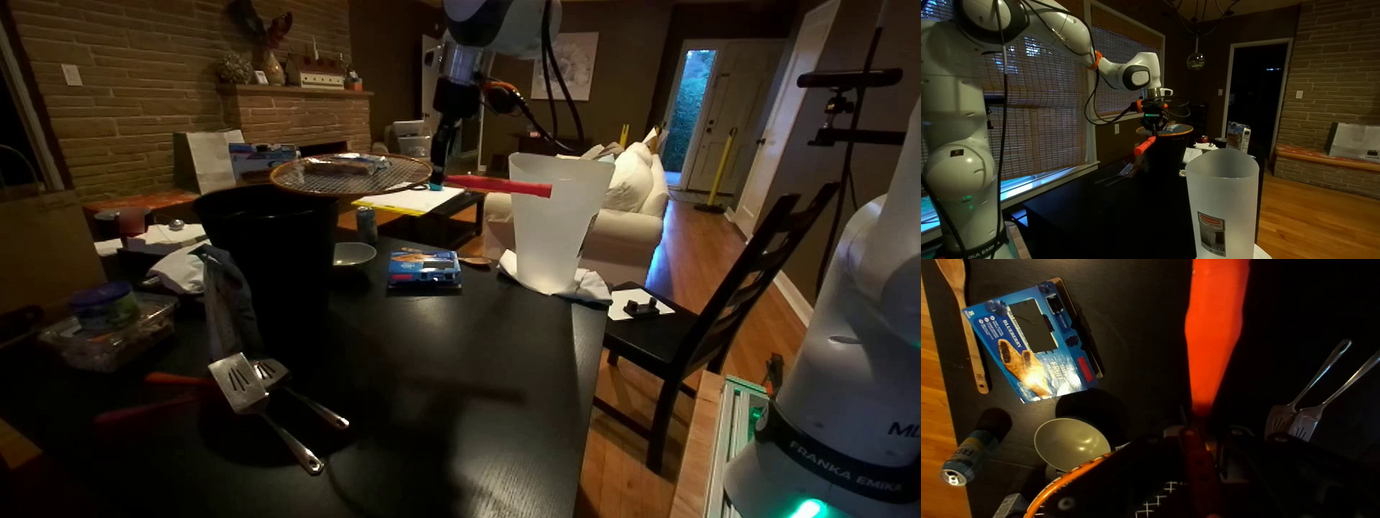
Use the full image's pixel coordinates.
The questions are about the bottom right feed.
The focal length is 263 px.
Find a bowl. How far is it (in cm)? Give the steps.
Location: (1073, 444)
Endpoints: (1039, 456), (1096, 428)
Size in the image = sqrt((1096 - 1039)**2 + (456 - 428)**2) = 64 px
Physical size ~ 14.9 cm
Distance from the camera = focal length * physical size / size in the image = 263 * 14.9 / 64 = 61.2 cm
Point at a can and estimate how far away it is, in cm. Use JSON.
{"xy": [971, 456], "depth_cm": 57.1}
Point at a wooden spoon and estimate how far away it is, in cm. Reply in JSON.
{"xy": [967, 331], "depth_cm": 49.1}
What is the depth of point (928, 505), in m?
2.263
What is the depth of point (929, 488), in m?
2.107
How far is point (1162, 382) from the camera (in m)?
0.542
